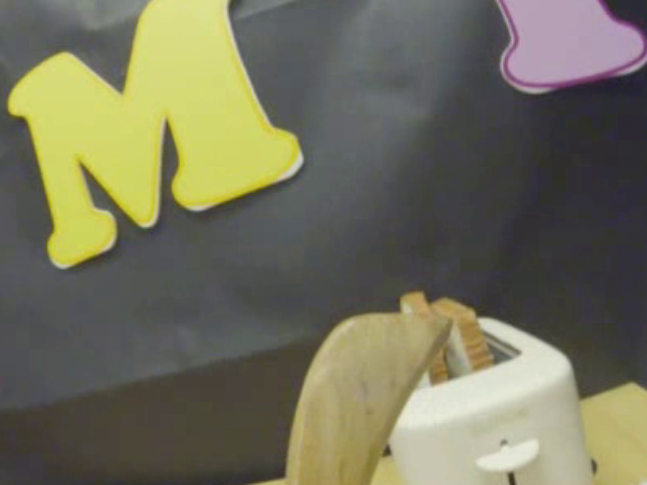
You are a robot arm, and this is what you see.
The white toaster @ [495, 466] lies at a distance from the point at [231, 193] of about 0.418 m.
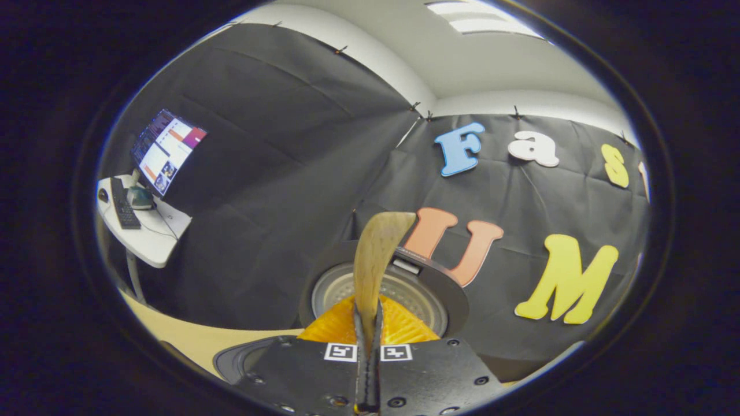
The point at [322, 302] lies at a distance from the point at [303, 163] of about 0.824 m.
